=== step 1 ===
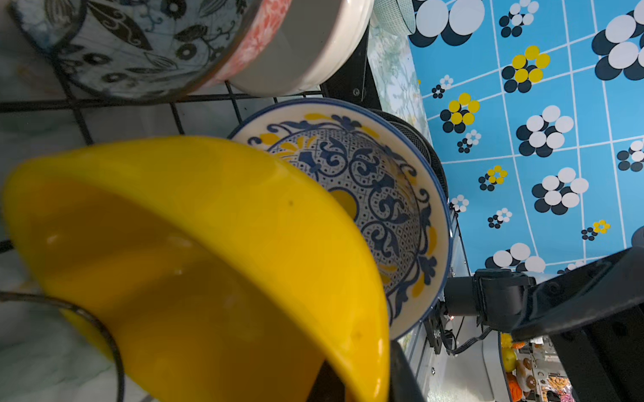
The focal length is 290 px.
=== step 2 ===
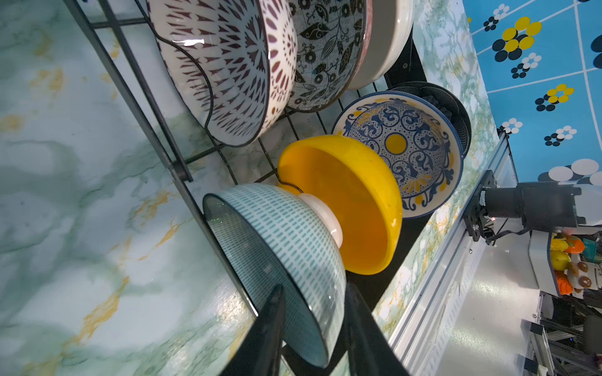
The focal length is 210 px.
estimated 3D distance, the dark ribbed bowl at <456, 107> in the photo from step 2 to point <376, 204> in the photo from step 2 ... 148 mm
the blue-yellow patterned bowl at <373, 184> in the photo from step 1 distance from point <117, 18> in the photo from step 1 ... 139 mm
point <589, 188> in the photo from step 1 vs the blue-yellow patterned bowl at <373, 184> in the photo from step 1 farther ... Point <589, 188> in the photo from step 1
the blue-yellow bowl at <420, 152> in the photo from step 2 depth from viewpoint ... 224 mm
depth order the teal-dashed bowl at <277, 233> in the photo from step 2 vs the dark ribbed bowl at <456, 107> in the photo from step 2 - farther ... The dark ribbed bowl
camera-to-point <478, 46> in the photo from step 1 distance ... 618 mm
